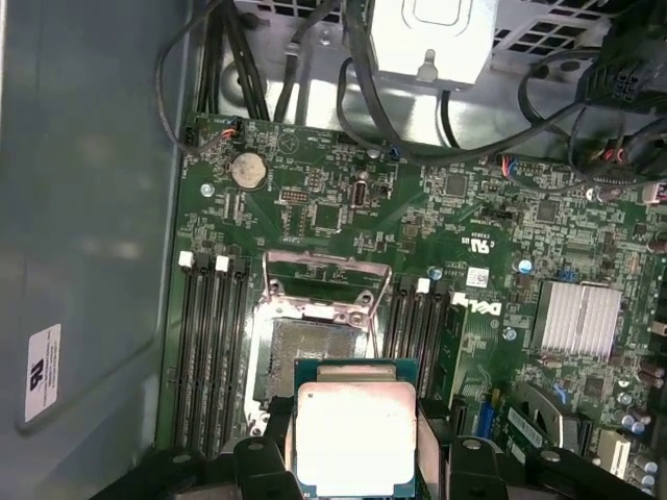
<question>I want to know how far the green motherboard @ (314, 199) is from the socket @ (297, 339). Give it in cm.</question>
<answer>Roughly 8.6 cm.</answer>
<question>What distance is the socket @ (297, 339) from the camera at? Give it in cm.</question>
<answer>It's roughly 25.3 cm from the lens.</answer>
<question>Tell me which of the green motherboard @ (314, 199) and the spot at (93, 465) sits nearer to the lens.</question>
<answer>The spot at (93, 465).</answer>
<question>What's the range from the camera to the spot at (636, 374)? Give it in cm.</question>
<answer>That's 26.6 cm.</answer>
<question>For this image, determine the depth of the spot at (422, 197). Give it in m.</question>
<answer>That's 0.251 m.</answer>
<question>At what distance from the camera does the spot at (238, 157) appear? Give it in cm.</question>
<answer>Somewhere near 23.9 cm.</answer>
